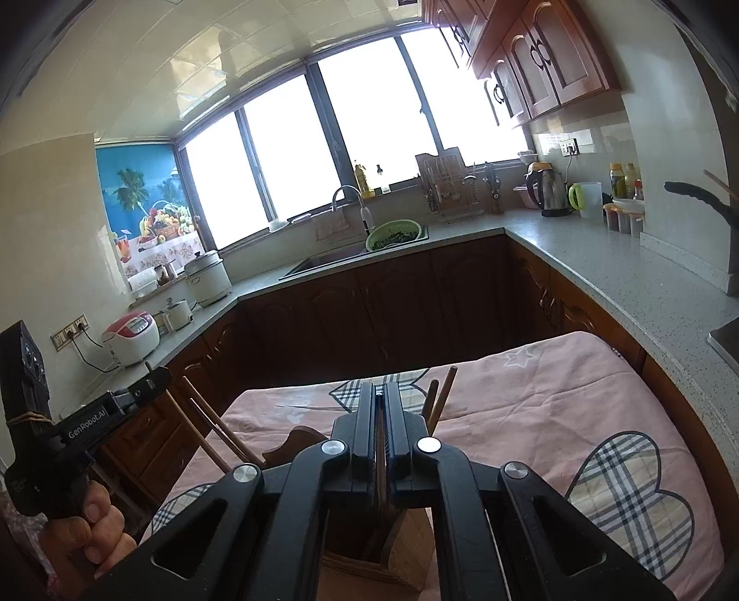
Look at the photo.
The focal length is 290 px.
Euclidean the spot at pixel x=485, y=544–the spot at pixel x=411, y=101 (feet) = 7.4
Euclidean the spot at pixel x=592, y=282–the spot at pixel x=256, y=268 (feet) = 7.2
Euclidean the spot at pixel x=453, y=257–the spot at pixel x=420, y=345 (feet) = 1.7
the spot at pixel x=325, y=117 distance from viewpoint (feet) = 5.5
the spot at pixel x=453, y=257 z distance from camera (feet) = 4.3
camera-nearest of the spot at pixel x=256, y=268 and the spot at pixel x=592, y=282 = spot at pixel x=592, y=282
measured depth of the spot at pixel x=420, y=345 (feet) = 5.0
